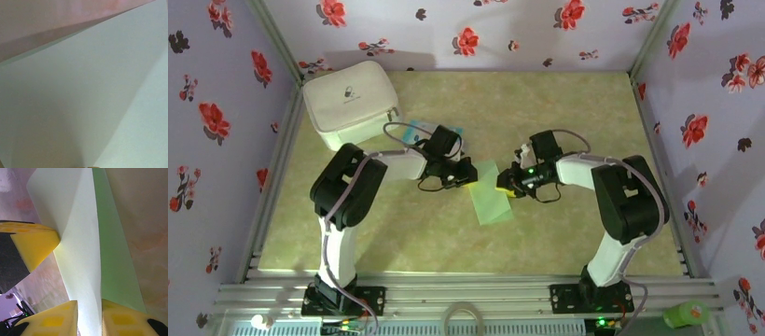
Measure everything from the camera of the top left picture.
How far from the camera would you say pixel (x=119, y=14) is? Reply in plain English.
Approximately 0.088 meters.
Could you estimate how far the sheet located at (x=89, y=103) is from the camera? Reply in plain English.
The camera is 0.087 meters from the sheet located at (x=89, y=103).
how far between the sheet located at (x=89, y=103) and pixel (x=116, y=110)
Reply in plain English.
About 0.018 meters.
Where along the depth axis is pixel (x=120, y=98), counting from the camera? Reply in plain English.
The camera is 0.098 meters from pixel (x=120, y=98).
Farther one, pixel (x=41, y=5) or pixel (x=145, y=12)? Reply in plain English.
My answer is pixel (x=145, y=12).
